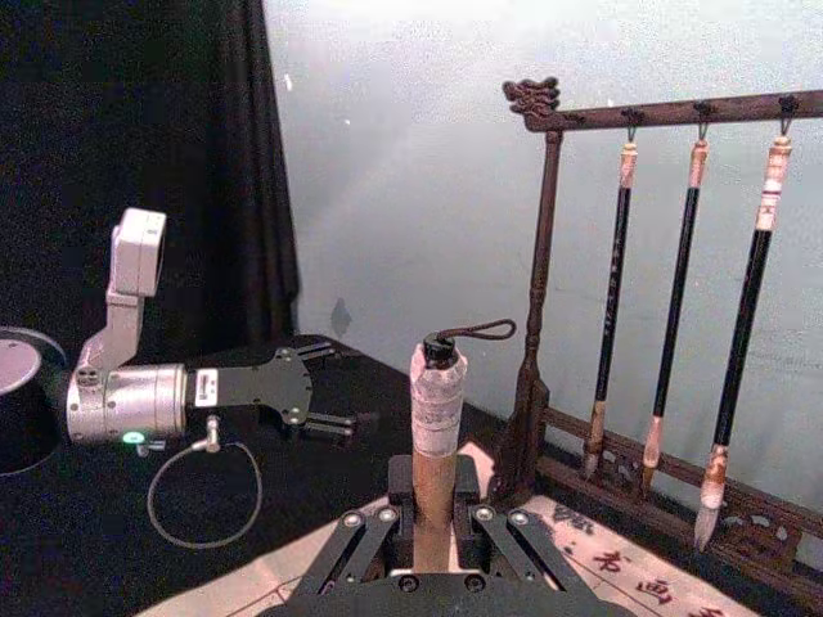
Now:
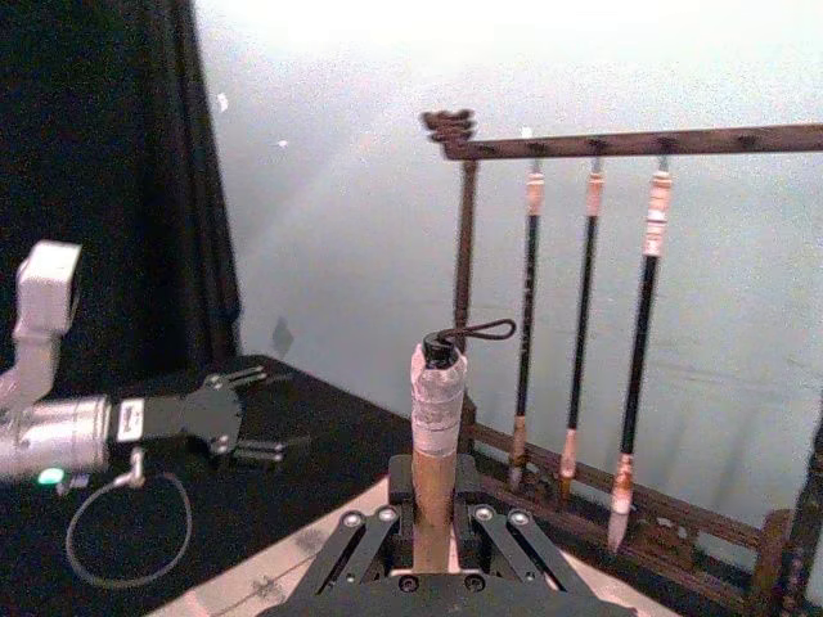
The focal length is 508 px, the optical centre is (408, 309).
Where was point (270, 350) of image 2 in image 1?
[327, 330]
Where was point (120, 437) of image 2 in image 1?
[197, 404]
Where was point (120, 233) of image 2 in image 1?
[189, 213]
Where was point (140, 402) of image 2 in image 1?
[215, 371]
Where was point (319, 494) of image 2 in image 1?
[385, 471]
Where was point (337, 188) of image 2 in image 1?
[404, 166]
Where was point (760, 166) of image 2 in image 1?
out of view
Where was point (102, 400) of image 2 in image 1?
[180, 367]
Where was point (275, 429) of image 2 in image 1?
[344, 405]
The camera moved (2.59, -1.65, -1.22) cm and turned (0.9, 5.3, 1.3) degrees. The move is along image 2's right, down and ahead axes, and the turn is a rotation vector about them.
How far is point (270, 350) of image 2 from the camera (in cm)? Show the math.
Same point in image 1: (327, 330)
Lens distortion: small
Corrected for the turn = (327, 330) rotated by (-0.9, -5.3, -1.3) degrees = (278, 341)
Parallax in y = 341 - 350 = -9 px, too small to triangulate
Depth by eye ≈ 93.7 cm
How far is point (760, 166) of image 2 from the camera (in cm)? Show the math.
Same point in image 1: out of view, so can't triangulate
Depth by eye ≈ 36.7 cm
